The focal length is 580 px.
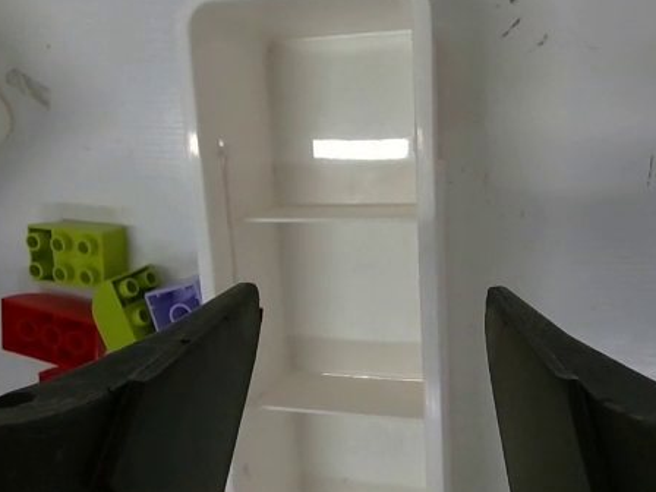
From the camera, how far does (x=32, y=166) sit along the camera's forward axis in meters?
0.337

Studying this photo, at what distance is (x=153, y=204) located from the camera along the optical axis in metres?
0.316

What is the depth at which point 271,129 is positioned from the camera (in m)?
0.279

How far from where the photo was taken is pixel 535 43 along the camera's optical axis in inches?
9.18

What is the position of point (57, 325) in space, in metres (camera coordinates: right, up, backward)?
(-0.145, -0.043, -0.329)

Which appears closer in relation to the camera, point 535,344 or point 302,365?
point 535,344

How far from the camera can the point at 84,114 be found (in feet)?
1.044

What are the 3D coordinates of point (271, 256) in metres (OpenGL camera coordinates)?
(-0.026, -0.005, -0.283)

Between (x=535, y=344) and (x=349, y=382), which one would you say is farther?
(x=349, y=382)

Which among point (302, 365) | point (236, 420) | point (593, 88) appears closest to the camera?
point (236, 420)

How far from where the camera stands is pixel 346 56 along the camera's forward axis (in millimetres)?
260

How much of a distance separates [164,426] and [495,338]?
0.242 feet

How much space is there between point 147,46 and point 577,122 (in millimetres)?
212

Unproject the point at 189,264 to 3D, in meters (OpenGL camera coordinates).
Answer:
(-0.073, -0.009, -0.316)

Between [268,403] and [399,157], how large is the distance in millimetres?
128

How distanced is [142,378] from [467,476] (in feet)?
0.794

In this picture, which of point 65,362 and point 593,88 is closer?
point 593,88

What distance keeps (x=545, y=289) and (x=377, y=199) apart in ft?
0.288

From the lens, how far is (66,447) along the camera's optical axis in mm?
67

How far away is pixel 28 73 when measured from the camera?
32.4cm

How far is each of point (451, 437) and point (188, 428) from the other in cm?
21.2

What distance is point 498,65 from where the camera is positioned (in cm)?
24.0

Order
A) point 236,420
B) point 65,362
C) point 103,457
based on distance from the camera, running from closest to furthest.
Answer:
point 103,457, point 236,420, point 65,362
